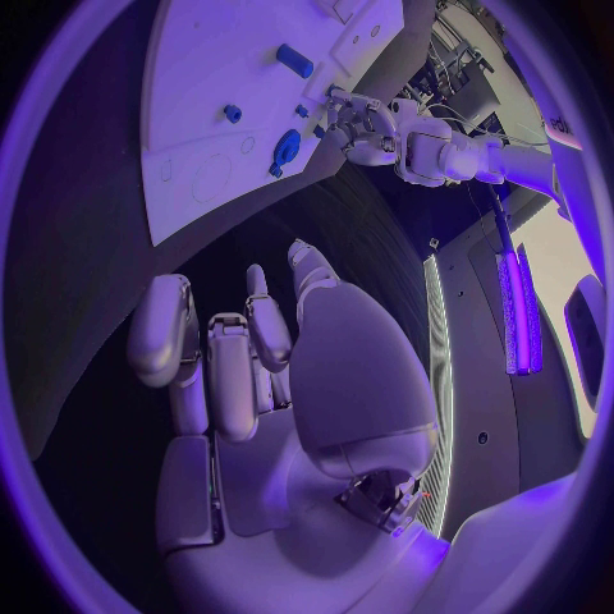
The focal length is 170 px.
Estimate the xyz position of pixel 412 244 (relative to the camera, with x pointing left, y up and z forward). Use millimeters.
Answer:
(-1814, 807, 2427)

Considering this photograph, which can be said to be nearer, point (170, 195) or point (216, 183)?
point (170, 195)

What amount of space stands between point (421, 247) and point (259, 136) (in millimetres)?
3063

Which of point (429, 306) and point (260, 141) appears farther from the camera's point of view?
point (429, 306)

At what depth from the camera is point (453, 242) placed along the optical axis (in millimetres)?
2064

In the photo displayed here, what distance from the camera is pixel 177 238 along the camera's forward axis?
8.36 inches

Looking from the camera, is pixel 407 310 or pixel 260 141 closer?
pixel 260 141

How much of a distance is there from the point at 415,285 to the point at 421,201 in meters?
1.122

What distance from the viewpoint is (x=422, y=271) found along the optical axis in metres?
2.319

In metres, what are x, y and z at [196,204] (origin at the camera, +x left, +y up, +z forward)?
(0.141, 0.110, 0.191)

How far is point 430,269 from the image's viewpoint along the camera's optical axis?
90.07 inches

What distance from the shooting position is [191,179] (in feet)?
0.509

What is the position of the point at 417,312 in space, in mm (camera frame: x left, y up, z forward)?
(-1335, -59, 1732)

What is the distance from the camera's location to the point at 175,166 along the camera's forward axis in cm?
12.5

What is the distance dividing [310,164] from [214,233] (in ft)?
1.033

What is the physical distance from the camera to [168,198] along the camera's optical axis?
144mm

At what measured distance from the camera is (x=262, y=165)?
25.8 cm

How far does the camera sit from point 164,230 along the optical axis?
0.561 ft

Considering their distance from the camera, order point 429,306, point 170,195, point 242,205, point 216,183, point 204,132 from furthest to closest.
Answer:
1. point 429,306
2. point 242,205
3. point 216,183
4. point 170,195
5. point 204,132

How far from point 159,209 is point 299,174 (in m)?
0.393

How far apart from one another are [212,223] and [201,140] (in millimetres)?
159

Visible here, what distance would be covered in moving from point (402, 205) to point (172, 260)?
2.885 m

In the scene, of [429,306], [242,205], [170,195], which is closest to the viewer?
[170,195]
